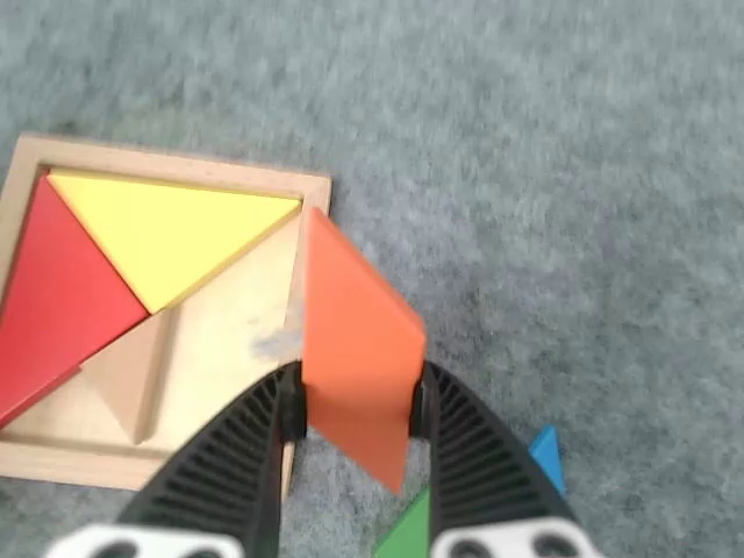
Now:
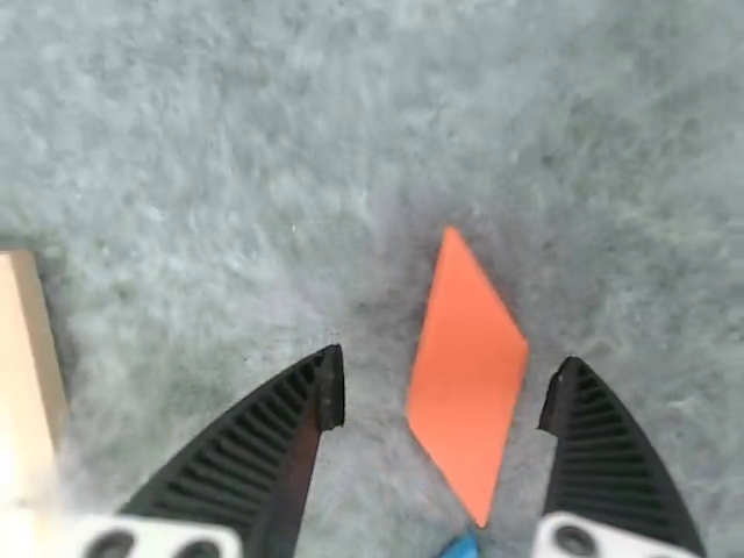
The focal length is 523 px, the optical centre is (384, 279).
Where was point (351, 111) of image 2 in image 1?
[527, 162]
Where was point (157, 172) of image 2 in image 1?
[413, 164]
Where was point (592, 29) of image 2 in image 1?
[661, 156]
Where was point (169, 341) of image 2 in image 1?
[393, 258]
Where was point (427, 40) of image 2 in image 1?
[574, 138]
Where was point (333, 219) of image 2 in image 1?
[505, 214]
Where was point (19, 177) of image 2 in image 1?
[335, 146]
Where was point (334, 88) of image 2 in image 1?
[520, 148]
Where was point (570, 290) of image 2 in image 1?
[636, 290]
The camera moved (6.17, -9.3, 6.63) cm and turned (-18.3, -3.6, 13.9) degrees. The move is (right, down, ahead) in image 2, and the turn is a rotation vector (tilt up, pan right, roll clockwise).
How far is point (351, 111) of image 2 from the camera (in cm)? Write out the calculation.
Same point in image 1: (527, 162)
Lens distortion: small
Corrected for the turn = (527, 162) rotated by (18.3, 3.6, -13.9) degrees = (527, -80)
Disparity in y = -80 − 111 = -191 px
Pixels from centre = -80 − 279 = -359 px
Depth = (focal length × move down − pixels from centre × move ahead) / disparity = (523 × (-9.3) − (-359) × 6.63) / (-191) = (-4863.9 − (-2380.17)) / (-191) = -2483.73 / (-191) = 13.0 cm
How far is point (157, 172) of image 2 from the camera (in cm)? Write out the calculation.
Same point in image 1: (413, 164)
Lens distortion: small
Corrected for the turn = (413, 164) rotated by (18.3, 3.6, -13.9) degrees = (397, -39)
Disparity in x = 397 − 157 = 240 px
Pixels from centre = 397 − 384 = 13 px
Depth = (focal length × move right − pixels from centre × move ahead) / disparity = (523 × 6.17 − 13 × 6.63) / 240 = (3226.91 − 86.19) / 240 = 3140.72 / 240 = 13.1 cm
